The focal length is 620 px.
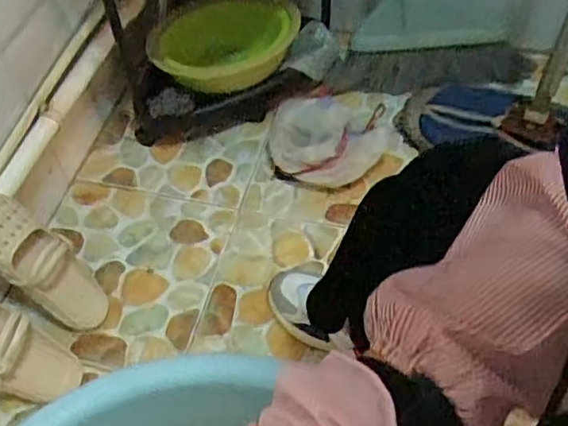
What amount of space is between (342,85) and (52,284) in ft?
1.81

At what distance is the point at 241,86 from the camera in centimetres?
98.5

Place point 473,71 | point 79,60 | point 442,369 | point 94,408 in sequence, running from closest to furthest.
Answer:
point 442,369 → point 94,408 → point 79,60 → point 473,71

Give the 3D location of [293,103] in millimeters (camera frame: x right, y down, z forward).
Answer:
(15, -171, 976)

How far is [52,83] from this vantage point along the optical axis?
833mm

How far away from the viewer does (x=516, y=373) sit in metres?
0.28

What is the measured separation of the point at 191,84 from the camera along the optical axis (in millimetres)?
980

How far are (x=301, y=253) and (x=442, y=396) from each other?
0.64 meters

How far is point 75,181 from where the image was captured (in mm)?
1015

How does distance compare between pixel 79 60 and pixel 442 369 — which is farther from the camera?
pixel 79 60

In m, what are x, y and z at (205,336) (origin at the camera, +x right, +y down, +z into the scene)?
(-0.107, 0.167, 0.837)

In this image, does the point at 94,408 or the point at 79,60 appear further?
the point at 79,60

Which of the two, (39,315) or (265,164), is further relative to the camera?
(265,164)

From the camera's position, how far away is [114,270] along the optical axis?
0.91m

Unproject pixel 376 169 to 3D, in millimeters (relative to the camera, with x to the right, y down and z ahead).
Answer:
(137, -64, 929)

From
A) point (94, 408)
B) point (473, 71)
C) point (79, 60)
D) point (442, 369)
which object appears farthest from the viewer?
point (473, 71)

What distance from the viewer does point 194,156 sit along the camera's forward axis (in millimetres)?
994

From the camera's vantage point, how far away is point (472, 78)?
969mm

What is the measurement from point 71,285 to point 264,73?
1.445ft

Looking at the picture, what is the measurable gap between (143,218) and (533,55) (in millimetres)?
650

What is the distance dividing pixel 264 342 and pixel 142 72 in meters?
0.43

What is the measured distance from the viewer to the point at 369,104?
1.04 metres

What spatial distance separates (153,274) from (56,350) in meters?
0.18
